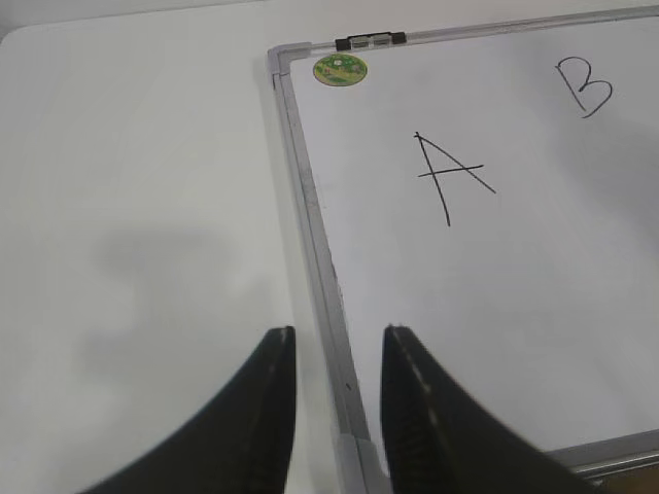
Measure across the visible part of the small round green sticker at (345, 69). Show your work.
True span ≈ 5.4 cm
Opposite edges: (314, 69), (367, 69)
Span in pixels = 367 − 314 = 53 px
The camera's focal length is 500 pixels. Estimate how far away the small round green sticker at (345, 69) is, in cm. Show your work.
Distance = focal length × true span / span in pixels = 500 × 5.4 / 53 = 50.9 cm
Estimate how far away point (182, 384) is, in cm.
32.6
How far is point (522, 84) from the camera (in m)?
0.504
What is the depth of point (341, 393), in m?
0.322
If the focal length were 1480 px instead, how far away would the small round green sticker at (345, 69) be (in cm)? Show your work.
Distance = focal length × true span / span in pixels = 1480 × 5.4 / 53 = 150.8 cm
